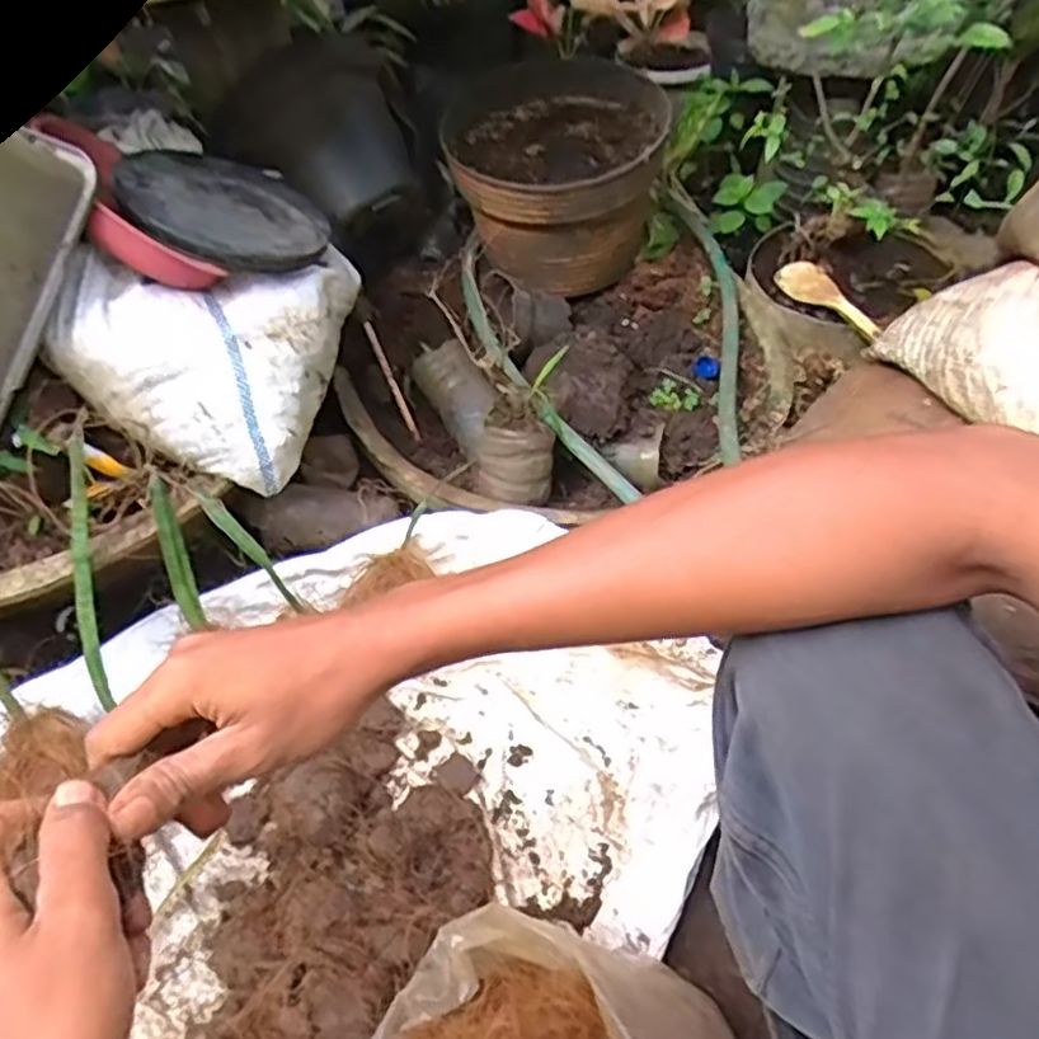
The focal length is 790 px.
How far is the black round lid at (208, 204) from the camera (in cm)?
79.5
